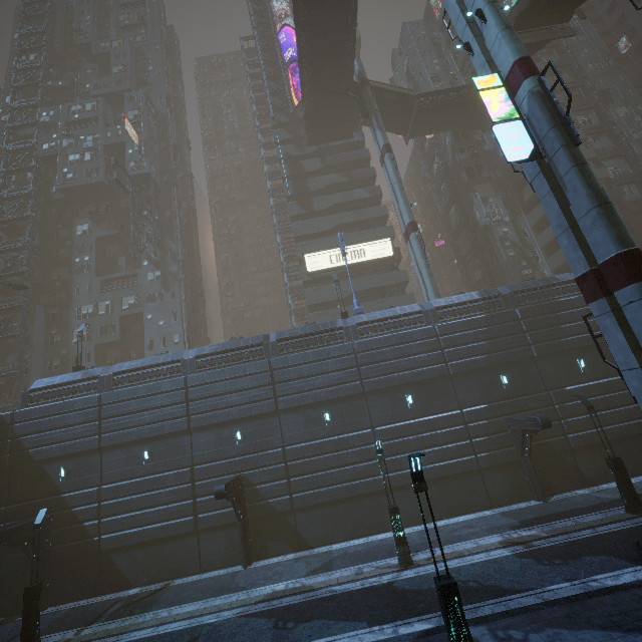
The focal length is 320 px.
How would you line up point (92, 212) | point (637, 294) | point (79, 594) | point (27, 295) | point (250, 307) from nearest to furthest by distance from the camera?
point (637, 294) < point (79, 594) < point (27, 295) < point (92, 212) < point (250, 307)

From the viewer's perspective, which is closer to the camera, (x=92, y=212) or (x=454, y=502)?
(x=454, y=502)

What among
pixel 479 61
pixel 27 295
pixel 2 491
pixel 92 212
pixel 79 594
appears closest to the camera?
pixel 479 61

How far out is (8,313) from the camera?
38.3 metres

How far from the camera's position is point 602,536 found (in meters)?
13.9

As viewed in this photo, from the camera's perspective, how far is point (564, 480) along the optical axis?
20.0 meters

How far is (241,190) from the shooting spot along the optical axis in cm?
7438

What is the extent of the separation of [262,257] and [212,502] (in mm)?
55253

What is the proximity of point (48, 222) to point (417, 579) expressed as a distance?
55.8m

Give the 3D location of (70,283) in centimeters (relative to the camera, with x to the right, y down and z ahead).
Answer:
(-3187, -479, 4088)

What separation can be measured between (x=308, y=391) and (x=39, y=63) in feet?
221

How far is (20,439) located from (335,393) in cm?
2140

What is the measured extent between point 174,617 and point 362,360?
16364 mm

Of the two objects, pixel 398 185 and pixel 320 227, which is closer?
pixel 398 185

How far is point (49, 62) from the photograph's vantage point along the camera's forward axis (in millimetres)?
53125

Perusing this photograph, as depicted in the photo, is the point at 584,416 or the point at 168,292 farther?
the point at 168,292

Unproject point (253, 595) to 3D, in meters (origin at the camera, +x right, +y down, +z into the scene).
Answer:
(-3.20, 12.98, 15.19)

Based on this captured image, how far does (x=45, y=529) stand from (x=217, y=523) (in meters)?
10.4

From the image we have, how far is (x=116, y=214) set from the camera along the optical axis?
43.8 metres

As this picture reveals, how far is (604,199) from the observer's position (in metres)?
10.9

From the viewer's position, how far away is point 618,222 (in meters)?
10.7

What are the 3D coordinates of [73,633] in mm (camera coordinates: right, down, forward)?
(-11645, 14716, 15117)

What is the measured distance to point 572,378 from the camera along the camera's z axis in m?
21.8
